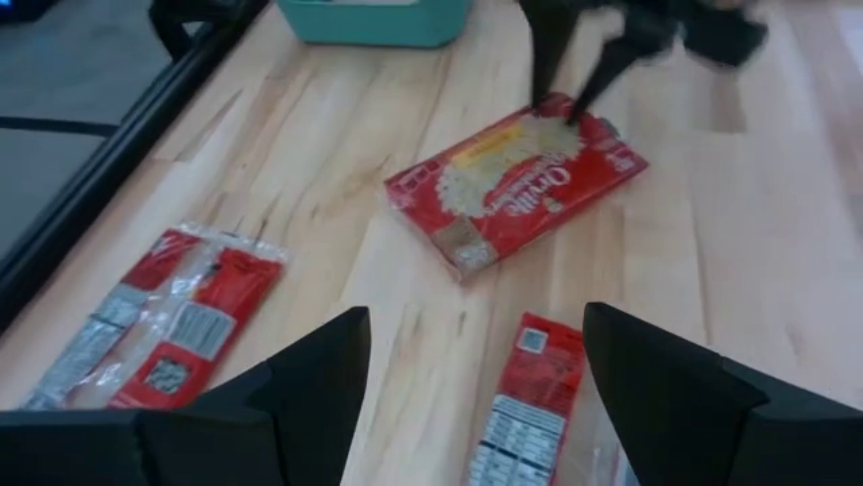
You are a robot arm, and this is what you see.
Q: If someone blew on the red popcorn bag at x=142, y=355 from the side facing away from the middle of the photo, which way would it drift in the image, left or right?
A: Right
Q: Suppose a fan blew on the red popcorn bag at x=142, y=355 from the side that faces the centre of the picture. Which way would it get pushed, right or left?
A: Left
